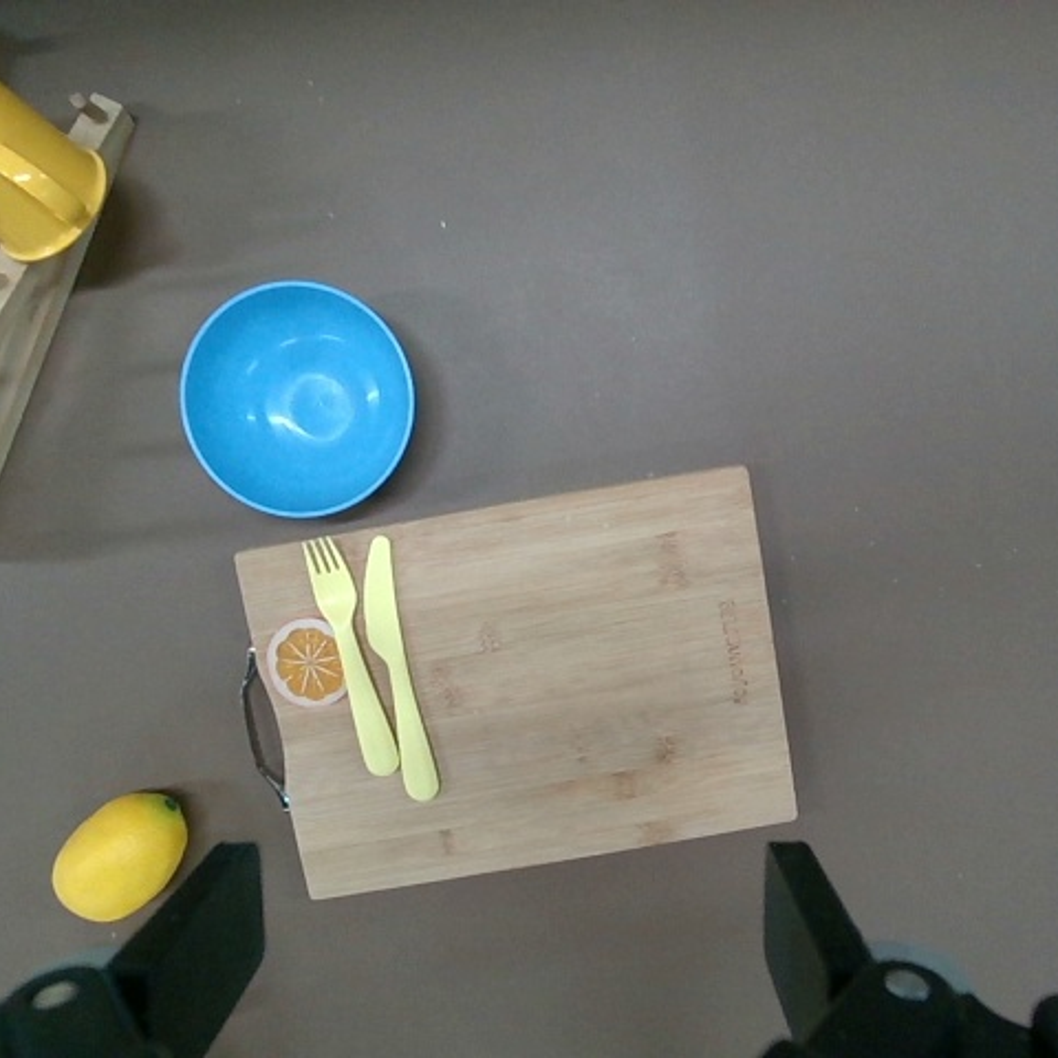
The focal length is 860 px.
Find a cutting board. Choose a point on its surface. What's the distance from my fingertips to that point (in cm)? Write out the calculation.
Where the fingertips would meet: pixel (515, 861), depth ≈ 16.4 cm
Cutting board: pixel (589, 629), depth ≈ 54.7 cm
Forward = object depth - fingertip depth = 54.7 - 16.4 = 38.3 cm
Right of the fingertips ≈ 2.3 cm
Down from the fingertips ≈ -0.4 cm
Distance = √(forward² + right² + down²) = √(38.3² + 2.3² + (-0.4)²) = 38.4 cm
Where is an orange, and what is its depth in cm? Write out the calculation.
Position in the image: (305, 662)
Opposite edges: (293, 622), (314, 706)
Span in the image = √((314 - 293)² + (706 - 622)²) = 87 px
Physical span ≈ 5.5 cm
Depth = focal length · physical span / span in the image = 860 · 5.5 / 87 = 54.4 cm
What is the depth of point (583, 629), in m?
0.55
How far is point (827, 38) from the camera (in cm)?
52.4
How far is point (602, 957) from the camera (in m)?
0.59
